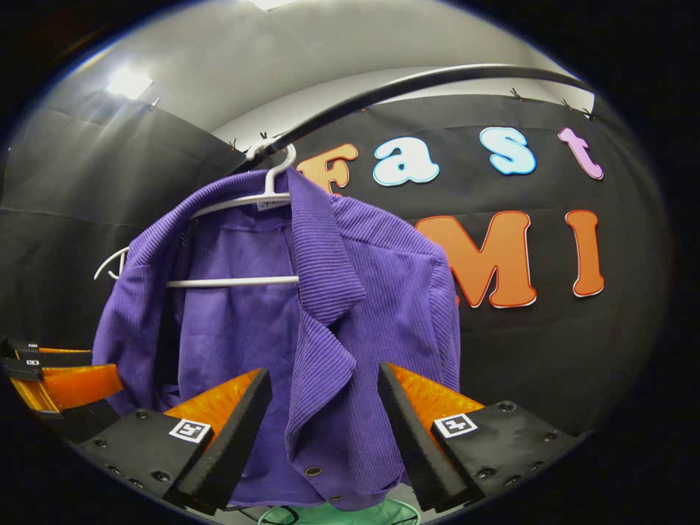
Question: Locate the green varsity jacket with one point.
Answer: not in frame

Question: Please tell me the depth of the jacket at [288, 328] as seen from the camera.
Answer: 0.22 m

